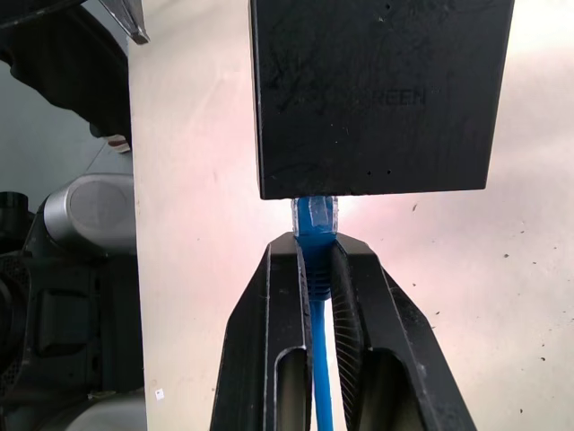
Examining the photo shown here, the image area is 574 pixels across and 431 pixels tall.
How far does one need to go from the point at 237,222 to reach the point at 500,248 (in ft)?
0.418

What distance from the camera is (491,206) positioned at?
0.532 feet

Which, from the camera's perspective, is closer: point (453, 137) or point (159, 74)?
point (453, 137)

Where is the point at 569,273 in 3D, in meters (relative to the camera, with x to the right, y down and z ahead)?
(0.121, 0.025, 0.148)

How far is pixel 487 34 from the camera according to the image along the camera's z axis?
0.236 feet

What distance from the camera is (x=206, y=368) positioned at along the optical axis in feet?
0.578

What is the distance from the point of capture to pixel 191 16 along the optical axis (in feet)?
0.766

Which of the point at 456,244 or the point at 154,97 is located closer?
the point at 456,244

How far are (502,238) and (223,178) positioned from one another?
143 millimetres

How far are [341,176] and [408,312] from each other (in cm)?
3.1

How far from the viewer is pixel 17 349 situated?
25.2 centimetres

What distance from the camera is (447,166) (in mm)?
79

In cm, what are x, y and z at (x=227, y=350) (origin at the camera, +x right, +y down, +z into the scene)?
(-0.9, 2.3, 6.0)

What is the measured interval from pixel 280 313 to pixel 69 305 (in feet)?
0.963

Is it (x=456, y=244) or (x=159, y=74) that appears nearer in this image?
(x=456, y=244)

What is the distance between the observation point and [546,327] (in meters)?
0.145

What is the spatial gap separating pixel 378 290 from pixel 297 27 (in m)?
0.054

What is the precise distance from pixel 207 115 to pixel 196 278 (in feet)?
0.319

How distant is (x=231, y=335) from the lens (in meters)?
0.063

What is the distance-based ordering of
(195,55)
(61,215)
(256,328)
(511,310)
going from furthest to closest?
(61,215) → (195,55) → (511,310) → (256,328)

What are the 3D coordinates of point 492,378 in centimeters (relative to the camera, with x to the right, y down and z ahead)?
(8.7, 6.8, 14.5)

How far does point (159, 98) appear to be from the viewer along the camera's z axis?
0.743ft

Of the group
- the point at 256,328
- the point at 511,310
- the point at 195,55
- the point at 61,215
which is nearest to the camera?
the point at 256,328
